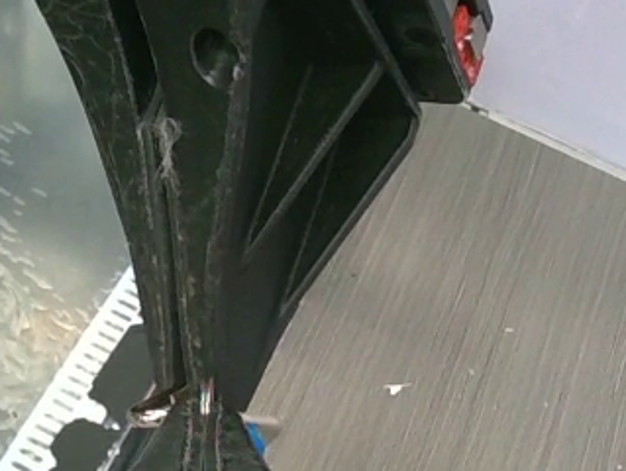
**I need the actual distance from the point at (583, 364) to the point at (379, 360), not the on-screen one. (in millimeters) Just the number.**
179

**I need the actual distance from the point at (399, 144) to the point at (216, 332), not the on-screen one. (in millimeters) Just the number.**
59

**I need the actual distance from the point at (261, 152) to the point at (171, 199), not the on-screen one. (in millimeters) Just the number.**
21

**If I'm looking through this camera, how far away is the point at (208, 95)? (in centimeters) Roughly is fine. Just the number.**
13

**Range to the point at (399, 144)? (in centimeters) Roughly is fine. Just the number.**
17

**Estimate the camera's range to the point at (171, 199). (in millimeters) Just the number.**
140

